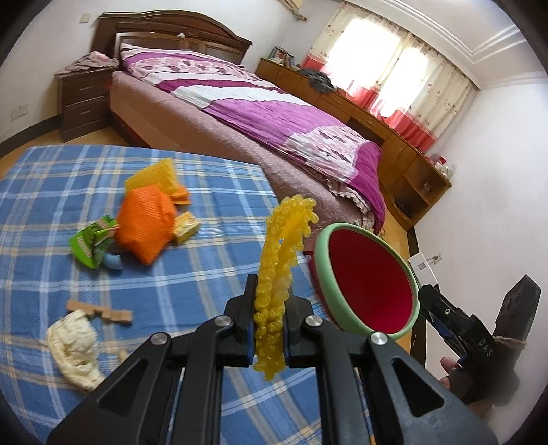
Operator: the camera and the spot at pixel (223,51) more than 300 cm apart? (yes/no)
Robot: No.
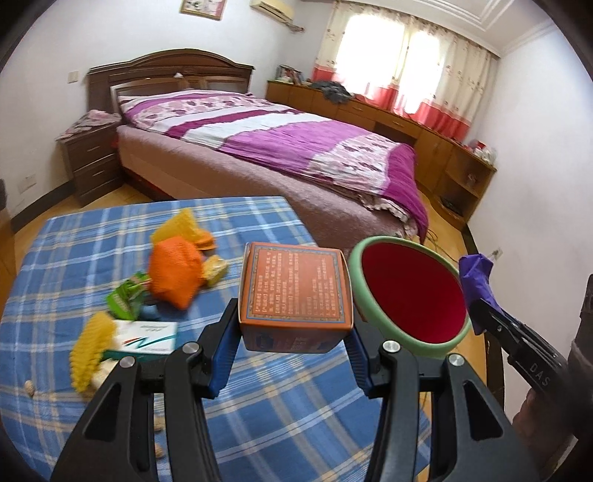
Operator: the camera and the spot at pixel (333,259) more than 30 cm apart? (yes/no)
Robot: No.
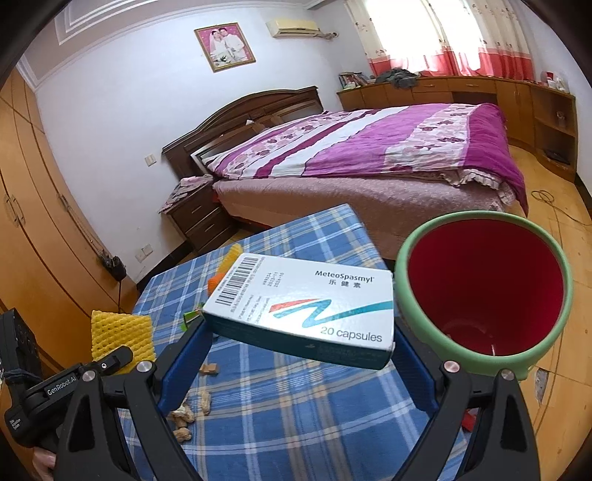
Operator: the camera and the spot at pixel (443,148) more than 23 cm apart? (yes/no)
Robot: Yes.
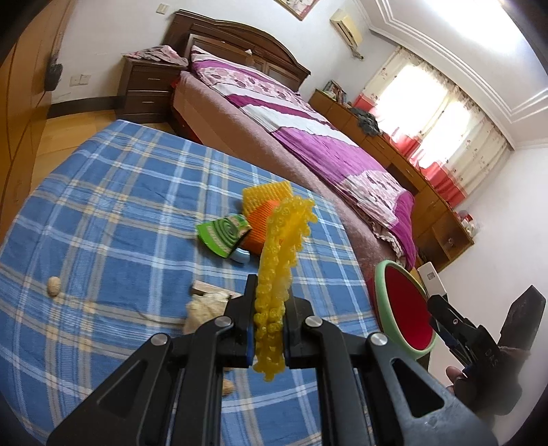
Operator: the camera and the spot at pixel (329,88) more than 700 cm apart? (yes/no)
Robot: No.
